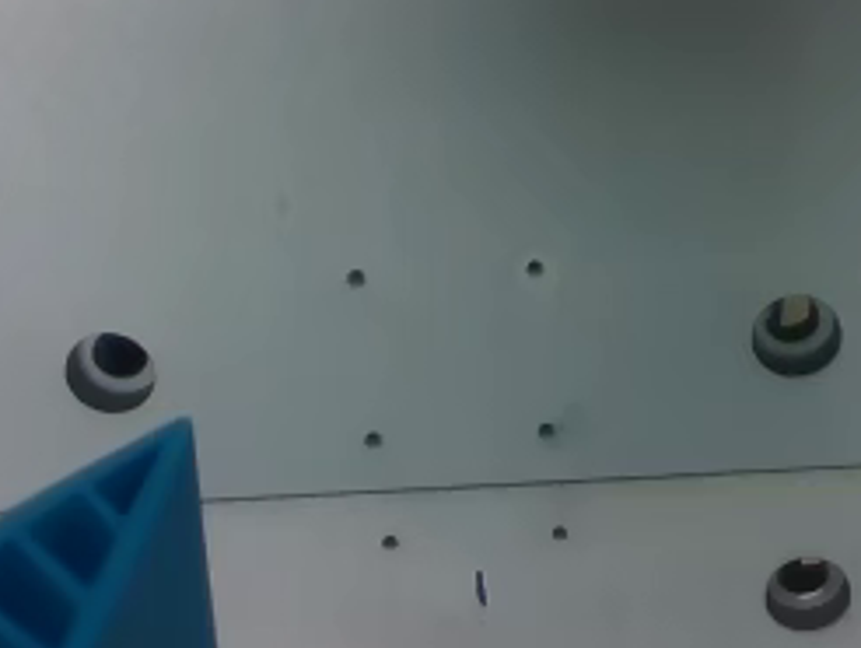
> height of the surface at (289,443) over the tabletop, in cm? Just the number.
0.0
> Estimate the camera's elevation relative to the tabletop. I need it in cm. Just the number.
39.6
